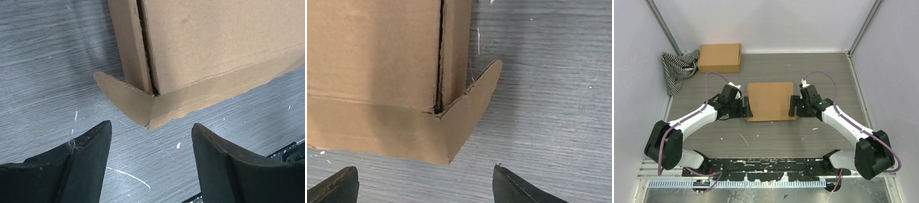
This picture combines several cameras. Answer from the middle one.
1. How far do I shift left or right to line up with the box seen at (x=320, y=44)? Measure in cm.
Best guess: 5.2 cm left.
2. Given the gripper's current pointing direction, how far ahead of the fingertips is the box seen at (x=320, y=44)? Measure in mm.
48 mm or so.
